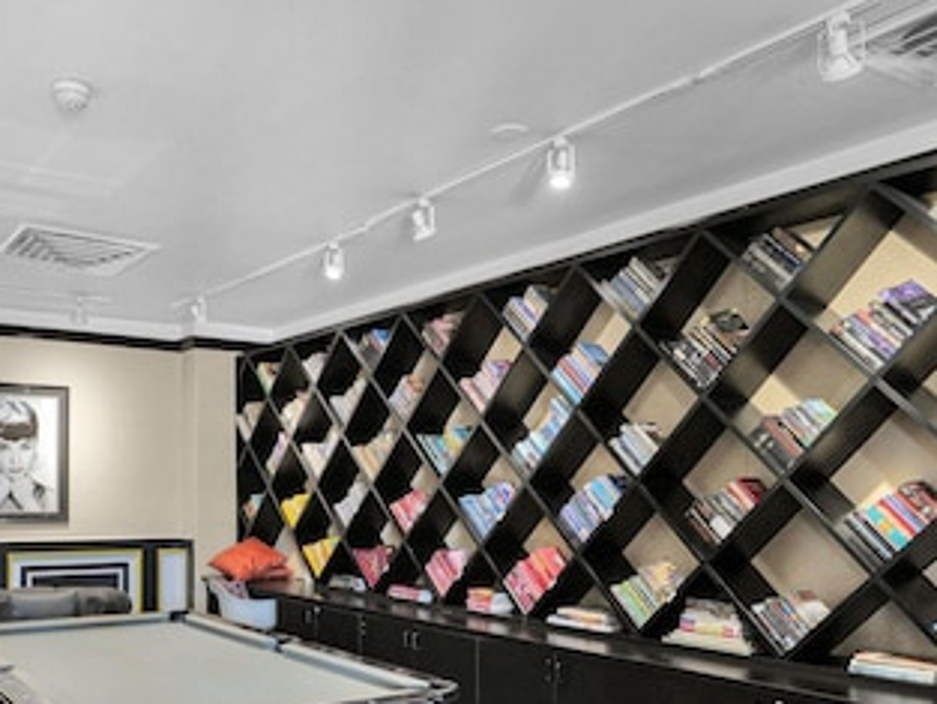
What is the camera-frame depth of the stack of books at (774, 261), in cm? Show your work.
Edge pixels: (796, 231), (760, 275)
Actual span across the view: about 23.6 cm
Apparent span = sqrt((796 - 760)^2 + (275 - 231)^2) = 57 px
Focal length: about 920 px
Distance from the camera = focal length * actual span / apparent span = 920 * 23.6 / 57 = 380.9 cm
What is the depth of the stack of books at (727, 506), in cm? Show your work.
Edge pixels: (698, 534), (757, 476)
Actual span across the view: about 35.4 cm
Apparent span = sqrt((757 - 698)^2 + (534 - 476)^2) = 83 px
Distance from the camera = focal length * actual span / apparent span = 920 * 35.4 / 83 = 392.4 cm
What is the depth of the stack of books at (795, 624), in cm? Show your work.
Edge pixels: (768, 641), (817, 594)
Actual span across the view: about 27.6 cm
Apparent span = sqrt((817 - 768)^2 + (641 - 594)^2) = 68 px
Distance from the camera = focal length * actual span / apparent span = 920 * 27.6 / 68 = 373.4 cm
